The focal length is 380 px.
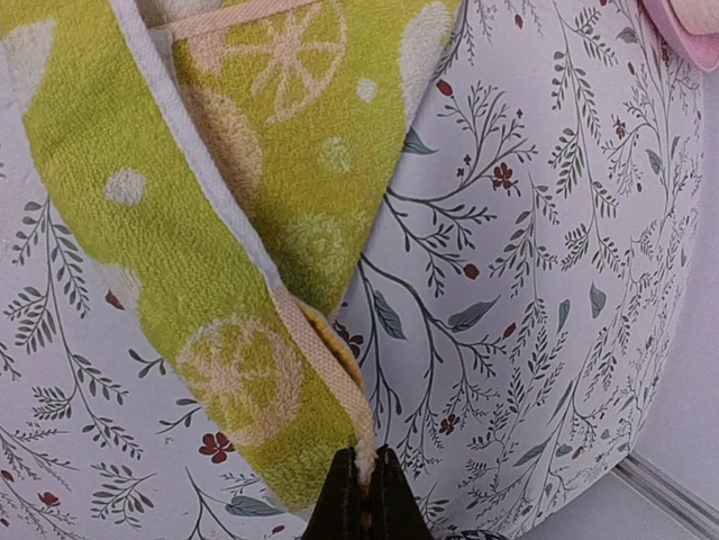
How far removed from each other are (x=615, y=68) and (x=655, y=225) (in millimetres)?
133

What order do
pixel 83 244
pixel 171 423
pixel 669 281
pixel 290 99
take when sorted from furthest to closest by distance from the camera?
pixel 669 281
pixel 171 423
pixel 290 99
pixel 83 244

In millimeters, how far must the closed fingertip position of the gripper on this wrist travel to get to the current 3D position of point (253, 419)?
43

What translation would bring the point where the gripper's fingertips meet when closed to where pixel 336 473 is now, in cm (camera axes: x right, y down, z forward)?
(-0.7, -0.6, -1.6)

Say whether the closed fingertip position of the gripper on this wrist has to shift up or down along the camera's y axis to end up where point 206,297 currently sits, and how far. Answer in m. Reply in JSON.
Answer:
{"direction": "up", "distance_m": 0.043}

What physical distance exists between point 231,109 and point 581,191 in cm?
18.9

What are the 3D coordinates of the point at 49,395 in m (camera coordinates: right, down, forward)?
(-0.129, 0.053, 0.116)

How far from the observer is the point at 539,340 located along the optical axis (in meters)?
0.214

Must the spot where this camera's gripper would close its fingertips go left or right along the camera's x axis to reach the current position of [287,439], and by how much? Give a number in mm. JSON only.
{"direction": "left", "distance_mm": 26}

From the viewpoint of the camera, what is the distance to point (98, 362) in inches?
4.82

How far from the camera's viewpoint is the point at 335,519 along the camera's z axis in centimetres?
6.1

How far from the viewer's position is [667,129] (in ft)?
0.731

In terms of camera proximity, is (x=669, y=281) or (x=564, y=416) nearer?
(x=564, y=416)

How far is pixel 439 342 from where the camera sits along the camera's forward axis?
0.597 feet

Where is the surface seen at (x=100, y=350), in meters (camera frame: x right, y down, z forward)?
(-0.101, 0.032, 0.122)

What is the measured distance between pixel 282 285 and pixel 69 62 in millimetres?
95

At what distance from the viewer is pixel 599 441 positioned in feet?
1.030

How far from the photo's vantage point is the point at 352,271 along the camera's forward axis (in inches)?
5.71

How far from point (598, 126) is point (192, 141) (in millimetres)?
215

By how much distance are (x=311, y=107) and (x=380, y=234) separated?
5.7 centimetres

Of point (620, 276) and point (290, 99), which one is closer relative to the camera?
point (290, 99)

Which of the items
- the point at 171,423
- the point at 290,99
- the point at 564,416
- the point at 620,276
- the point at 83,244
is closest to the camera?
the point at 83,244

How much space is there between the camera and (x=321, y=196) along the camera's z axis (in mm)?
131

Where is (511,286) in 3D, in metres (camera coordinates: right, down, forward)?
(0.079, 0.010, 0.191)

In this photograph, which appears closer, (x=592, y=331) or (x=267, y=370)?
(x=267, y=370)

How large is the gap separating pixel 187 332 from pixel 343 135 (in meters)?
0.084

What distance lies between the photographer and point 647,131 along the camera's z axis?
0.691ft
